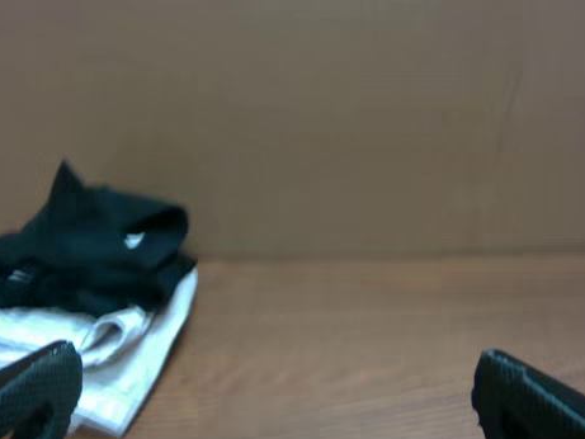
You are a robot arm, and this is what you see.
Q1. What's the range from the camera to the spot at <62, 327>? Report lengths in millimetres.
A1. Looks like 400 millimetres.

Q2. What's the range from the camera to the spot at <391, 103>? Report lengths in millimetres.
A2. Looks like 580 millimetres.

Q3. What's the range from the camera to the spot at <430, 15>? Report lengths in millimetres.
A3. Looks like 527 millimetres.

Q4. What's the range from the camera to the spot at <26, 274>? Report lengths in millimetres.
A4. Looks like 413 millimetres.

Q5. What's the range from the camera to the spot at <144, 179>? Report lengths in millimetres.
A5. Looks like 613 millimetres.

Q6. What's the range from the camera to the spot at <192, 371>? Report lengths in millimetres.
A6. Looks like 467 millimetres.

